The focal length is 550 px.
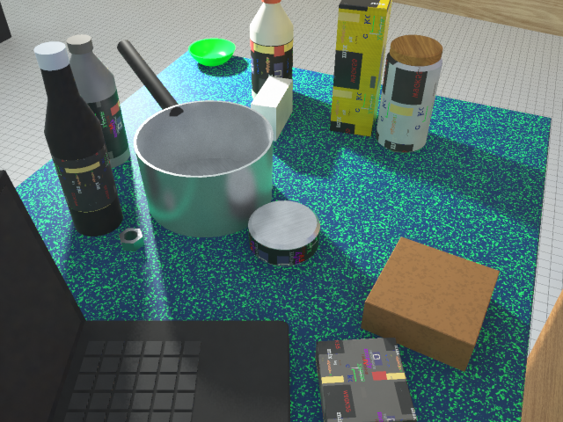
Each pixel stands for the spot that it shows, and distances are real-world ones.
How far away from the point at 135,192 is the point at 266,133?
197mm

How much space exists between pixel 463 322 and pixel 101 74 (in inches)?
20.69

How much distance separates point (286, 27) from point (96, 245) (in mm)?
434

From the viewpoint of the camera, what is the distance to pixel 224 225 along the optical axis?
2.208 feet

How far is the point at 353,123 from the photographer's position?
2.767ft

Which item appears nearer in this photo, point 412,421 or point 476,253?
point 412,421

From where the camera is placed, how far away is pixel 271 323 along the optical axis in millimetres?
568

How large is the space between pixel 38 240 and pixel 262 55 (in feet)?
1.636

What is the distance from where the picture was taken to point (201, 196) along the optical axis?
0.636m

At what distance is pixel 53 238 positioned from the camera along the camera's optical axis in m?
0.678

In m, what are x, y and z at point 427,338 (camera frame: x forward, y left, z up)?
(0.536, -0.142, -0.123)

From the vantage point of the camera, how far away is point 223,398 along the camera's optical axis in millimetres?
504

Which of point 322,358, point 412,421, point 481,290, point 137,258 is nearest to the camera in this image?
point 412,421

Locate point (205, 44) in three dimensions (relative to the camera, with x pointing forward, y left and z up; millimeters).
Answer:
(1054, 145, 317)

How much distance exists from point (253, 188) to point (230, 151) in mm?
144

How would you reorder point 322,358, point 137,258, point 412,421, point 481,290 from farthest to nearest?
1. point 137,258
2. point 481,290
3. point 322,358
4. point 412,421

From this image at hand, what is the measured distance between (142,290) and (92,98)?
26.8 centimetres

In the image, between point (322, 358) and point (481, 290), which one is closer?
point (322, 358)

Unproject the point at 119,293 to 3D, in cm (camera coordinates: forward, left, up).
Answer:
(61.3, 17.9, -9.1)

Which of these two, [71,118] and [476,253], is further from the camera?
[476,253]

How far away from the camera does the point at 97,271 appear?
2.093ft

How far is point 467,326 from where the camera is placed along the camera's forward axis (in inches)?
20.77

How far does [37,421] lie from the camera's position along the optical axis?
462 millimetres
